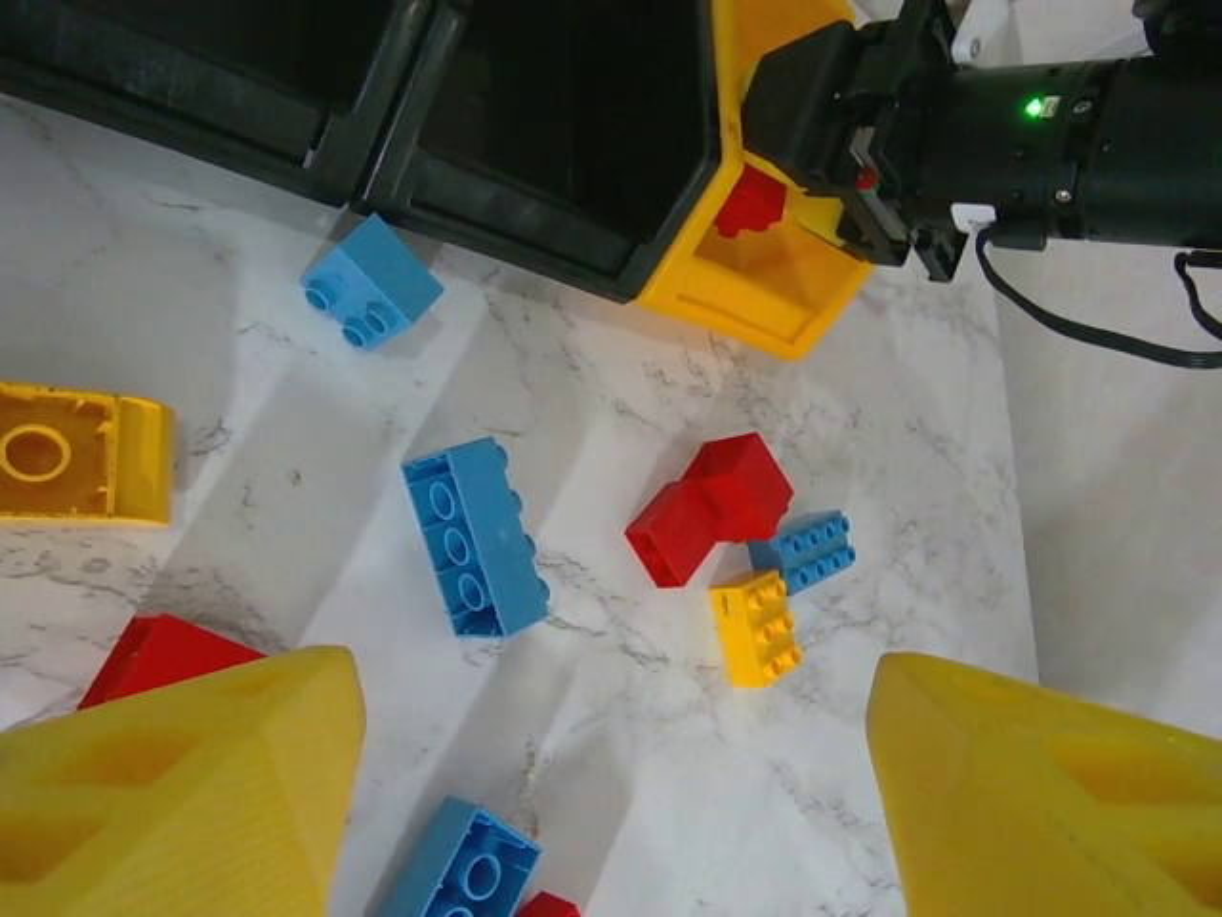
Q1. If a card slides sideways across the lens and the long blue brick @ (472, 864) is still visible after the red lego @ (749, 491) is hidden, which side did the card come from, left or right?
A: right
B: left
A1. A

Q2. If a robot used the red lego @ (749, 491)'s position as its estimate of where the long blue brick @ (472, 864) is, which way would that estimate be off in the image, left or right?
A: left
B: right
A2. B

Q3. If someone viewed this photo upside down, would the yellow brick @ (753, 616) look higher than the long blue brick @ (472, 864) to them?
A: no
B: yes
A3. A

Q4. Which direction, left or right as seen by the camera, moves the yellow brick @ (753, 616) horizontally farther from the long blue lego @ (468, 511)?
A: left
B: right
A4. B

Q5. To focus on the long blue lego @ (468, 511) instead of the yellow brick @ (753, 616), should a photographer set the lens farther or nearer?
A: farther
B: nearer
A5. B

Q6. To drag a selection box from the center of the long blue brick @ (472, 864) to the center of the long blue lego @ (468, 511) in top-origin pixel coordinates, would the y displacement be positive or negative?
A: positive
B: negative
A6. B

